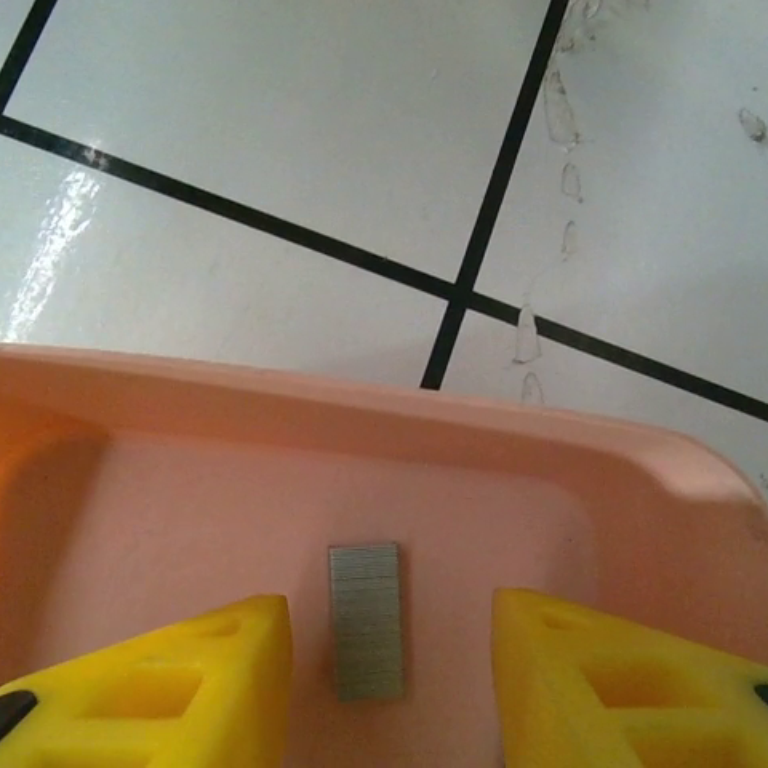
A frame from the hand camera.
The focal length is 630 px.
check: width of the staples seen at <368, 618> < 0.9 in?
yes

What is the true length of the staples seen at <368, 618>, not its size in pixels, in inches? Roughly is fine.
1 in

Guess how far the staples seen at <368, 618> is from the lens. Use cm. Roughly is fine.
11 cm

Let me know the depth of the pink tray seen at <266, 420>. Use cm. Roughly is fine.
10 cm

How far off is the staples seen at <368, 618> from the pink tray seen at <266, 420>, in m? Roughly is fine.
0.04 m

